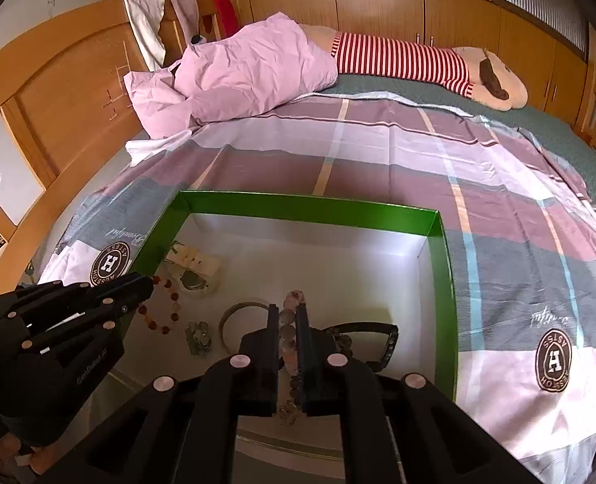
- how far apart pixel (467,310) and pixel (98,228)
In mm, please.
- My estimate is 524 mm.
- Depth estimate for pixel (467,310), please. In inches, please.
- The camera is 8.2 in from pixel (467,310).
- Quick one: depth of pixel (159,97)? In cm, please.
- Depth: 44.9 cm.
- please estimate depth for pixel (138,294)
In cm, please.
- 14.9 cm or so.
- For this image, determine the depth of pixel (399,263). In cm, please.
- 25.4 cm or so.
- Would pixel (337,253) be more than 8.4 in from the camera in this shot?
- yes
